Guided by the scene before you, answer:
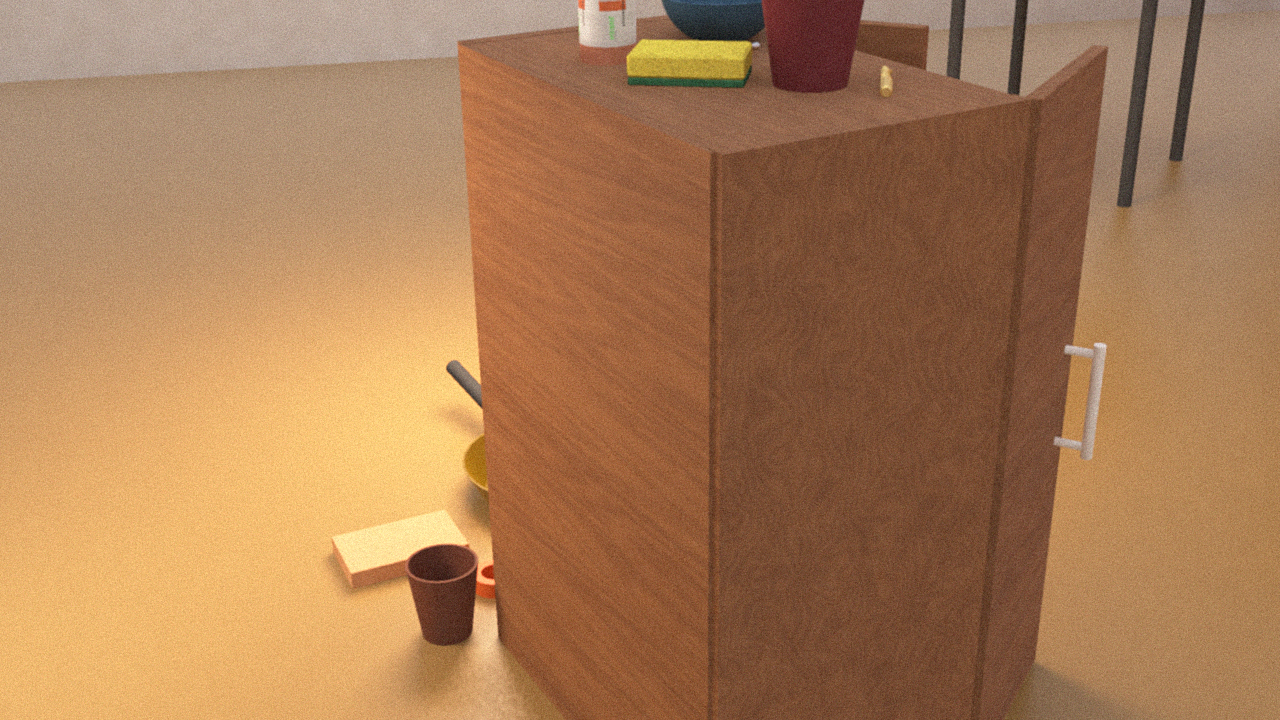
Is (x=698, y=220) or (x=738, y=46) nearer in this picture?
(x=698, y=220)

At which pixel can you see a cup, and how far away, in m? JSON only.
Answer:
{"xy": [444, 599], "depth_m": 1.472}

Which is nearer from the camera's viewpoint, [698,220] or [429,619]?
[698,220]

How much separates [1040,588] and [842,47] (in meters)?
0.64

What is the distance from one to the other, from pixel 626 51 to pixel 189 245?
1.75m

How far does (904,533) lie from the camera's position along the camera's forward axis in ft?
3.73

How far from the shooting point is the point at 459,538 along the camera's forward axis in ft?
5.46

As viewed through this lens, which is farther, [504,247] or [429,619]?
[429,619]

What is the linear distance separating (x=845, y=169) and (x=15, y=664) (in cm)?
105.3

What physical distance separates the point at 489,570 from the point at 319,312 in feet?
2.96

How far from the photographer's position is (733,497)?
3.374 ft

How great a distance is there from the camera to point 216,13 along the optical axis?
4036 millimetres

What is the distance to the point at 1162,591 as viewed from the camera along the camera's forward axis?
62.12 inches

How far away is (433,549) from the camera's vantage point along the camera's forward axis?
1.53m

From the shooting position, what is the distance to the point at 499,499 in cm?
141.9

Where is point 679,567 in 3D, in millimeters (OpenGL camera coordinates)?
(31, -161, -1095)

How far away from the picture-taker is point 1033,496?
1.29 metres

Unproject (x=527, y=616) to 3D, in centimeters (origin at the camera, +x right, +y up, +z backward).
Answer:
(-11.3, -25.8, -142.2)
